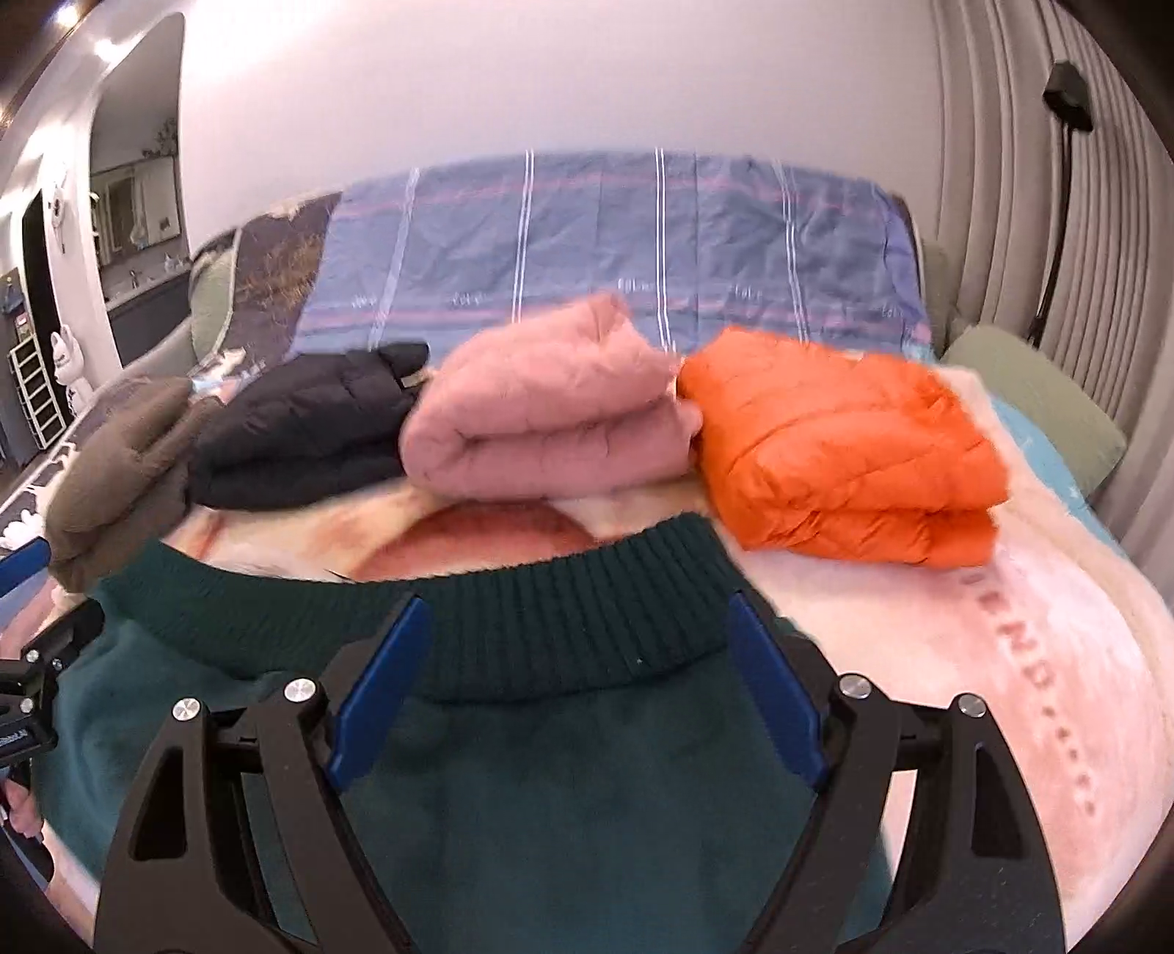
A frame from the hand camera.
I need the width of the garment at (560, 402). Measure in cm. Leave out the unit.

19.6

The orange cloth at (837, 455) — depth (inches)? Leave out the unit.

9.3

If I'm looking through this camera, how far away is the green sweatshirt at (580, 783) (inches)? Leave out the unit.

5.6

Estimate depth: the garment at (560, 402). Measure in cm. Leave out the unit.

30.3

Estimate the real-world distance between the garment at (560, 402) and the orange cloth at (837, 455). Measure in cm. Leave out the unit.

18.2

